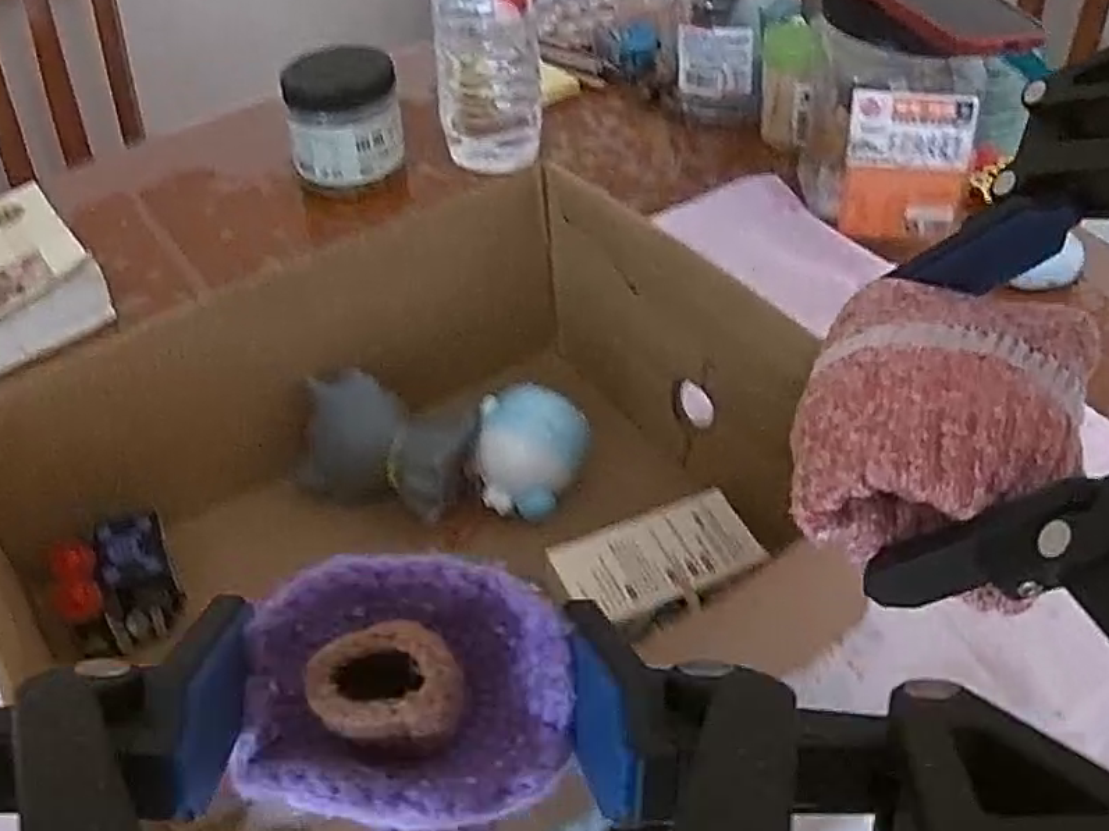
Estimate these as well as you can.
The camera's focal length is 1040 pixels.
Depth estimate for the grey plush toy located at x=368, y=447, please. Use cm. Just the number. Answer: 42.6
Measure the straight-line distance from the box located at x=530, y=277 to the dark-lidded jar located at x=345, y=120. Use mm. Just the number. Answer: 194
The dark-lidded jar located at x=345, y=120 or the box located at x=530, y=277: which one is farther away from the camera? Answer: dark-lidded jar
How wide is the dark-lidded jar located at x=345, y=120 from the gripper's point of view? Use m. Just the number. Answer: 0.068
